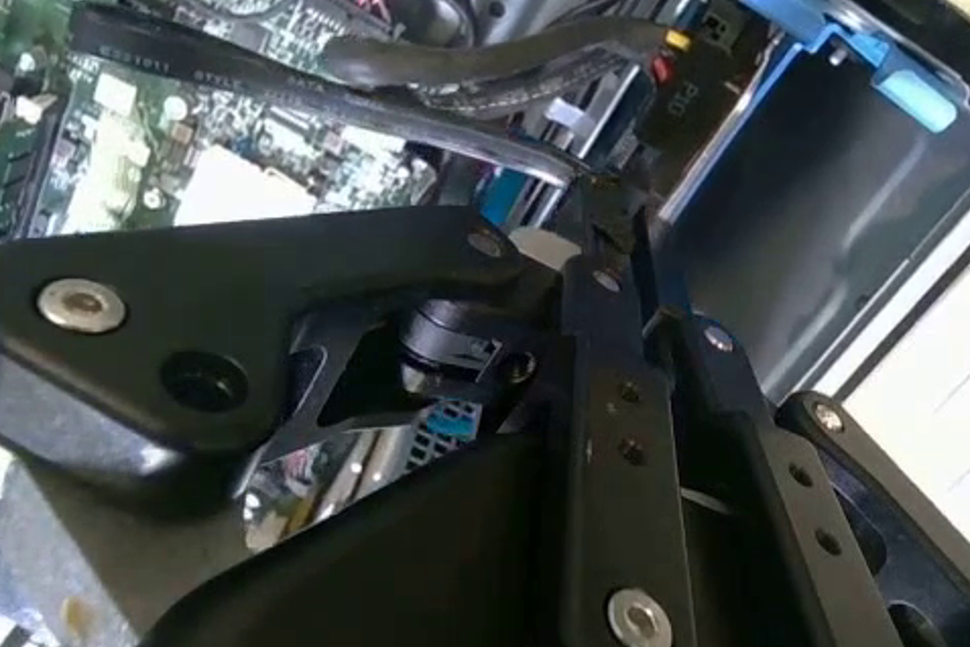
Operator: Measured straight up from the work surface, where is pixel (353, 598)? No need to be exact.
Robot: It's 261 millimeters up.
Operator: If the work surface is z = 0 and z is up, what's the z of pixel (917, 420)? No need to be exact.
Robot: It's 0 millimeters up.
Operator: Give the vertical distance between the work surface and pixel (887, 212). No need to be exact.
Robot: Its height is 127 millimeters.
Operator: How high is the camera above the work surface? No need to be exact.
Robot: It's 305 millimeters up.
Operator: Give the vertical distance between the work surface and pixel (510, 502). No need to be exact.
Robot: It's 246 millimeters up.
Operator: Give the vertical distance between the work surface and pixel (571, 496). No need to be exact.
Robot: It's 249 millimeters up.
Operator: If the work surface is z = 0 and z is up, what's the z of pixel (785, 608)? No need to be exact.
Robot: It's 254 millimeters up.
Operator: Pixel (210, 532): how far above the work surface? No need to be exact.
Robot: It's 256 millimeters up.
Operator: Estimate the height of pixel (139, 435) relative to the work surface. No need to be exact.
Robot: Its height is 256 millimeters.
